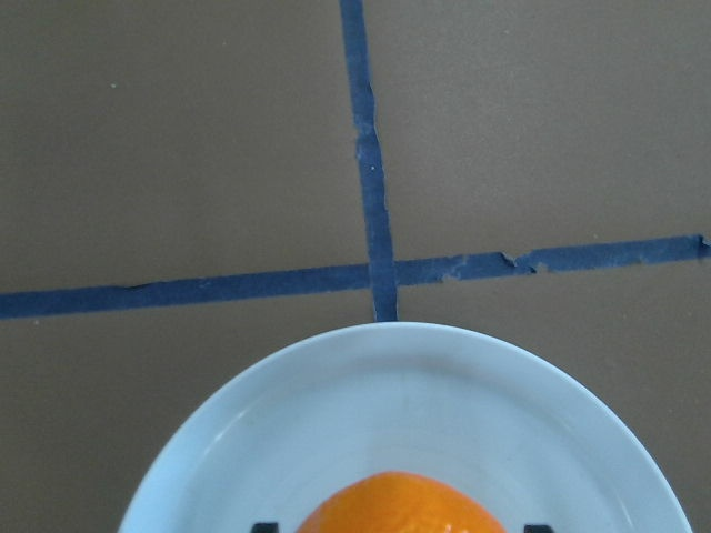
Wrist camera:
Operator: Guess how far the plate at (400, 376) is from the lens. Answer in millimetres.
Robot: The camera is 180 millimetres from the plate at (400, 376).
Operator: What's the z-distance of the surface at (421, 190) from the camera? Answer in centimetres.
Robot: Approximately 20.4 centimetres.
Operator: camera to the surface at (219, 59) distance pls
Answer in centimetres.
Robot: Somewhere near 21.6 centimetres.
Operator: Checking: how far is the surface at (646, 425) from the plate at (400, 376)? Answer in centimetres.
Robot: They're about 9.2 centimetres apart.
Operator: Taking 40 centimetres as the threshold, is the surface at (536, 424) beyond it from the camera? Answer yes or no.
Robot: no
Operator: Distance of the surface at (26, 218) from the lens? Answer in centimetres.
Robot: It's roughly 20.1 centimetres from the lens.
